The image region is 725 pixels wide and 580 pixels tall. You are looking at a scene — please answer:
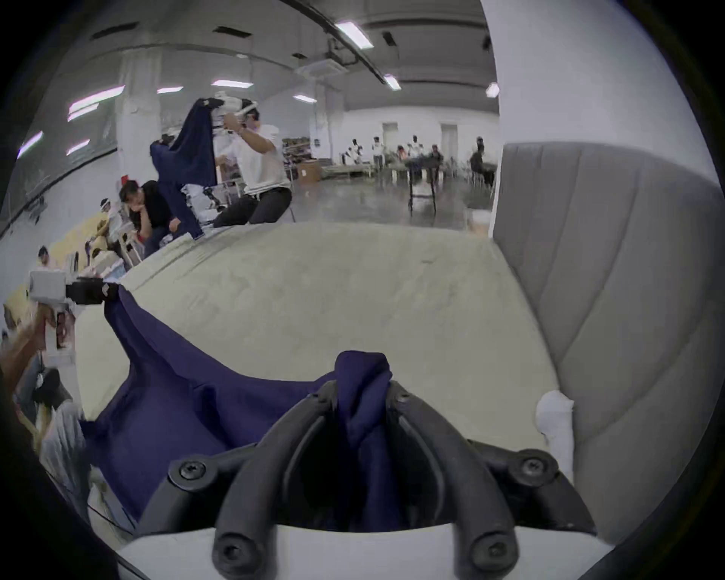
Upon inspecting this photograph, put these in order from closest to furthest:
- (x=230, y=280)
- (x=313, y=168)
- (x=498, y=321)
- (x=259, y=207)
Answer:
1. (x=498, y=321)
2. (x=230, y=280)
3. (x=259, y=207)
4. (x=313, y=168)

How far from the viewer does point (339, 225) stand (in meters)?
0.917

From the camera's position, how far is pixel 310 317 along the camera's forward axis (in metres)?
0.430

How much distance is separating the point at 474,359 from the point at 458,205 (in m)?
3.607

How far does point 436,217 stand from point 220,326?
9.012 feet

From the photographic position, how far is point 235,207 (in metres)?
1.271

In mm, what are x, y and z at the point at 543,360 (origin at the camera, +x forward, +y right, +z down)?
(295, 339, 130)

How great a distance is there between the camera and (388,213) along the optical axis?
9.347ft

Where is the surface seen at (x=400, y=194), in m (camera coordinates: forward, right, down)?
(4.071, 0.765, -1.966)

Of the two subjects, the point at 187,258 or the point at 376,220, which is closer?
the point at 187,258

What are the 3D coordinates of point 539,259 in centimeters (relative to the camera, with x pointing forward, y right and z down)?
(37.9, 40.5, -7.1)

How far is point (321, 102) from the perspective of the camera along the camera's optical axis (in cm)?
641.8

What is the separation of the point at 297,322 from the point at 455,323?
315 mm

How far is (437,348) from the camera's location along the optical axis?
350mm

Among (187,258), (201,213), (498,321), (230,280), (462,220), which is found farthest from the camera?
(201,213)

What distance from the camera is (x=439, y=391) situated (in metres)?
0.285

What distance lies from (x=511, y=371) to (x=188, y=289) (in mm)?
866

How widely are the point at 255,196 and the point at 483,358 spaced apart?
5.109 feet

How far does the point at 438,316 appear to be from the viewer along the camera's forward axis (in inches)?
16.27

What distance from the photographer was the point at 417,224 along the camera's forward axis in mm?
2411

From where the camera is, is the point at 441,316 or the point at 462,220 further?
the point at 462,220

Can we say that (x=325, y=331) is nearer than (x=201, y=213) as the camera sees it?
Yes

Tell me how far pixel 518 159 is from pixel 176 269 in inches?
52.04
